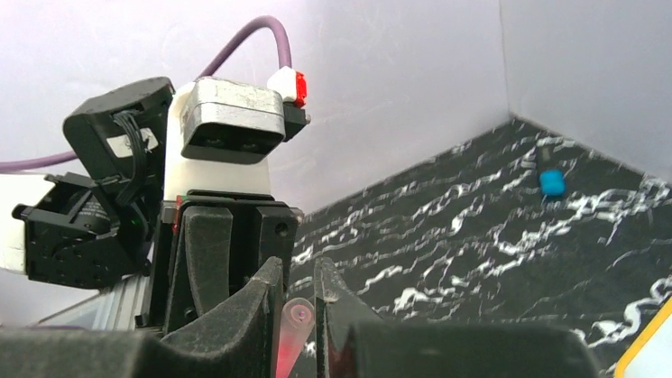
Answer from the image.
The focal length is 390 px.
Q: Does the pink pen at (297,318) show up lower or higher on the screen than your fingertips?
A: The pink pen at (297,318) is lower in the camera image.
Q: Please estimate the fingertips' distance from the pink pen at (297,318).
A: Close to 2.0 cm.
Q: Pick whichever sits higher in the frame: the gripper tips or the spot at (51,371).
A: The gripper tips are higher in the frame.
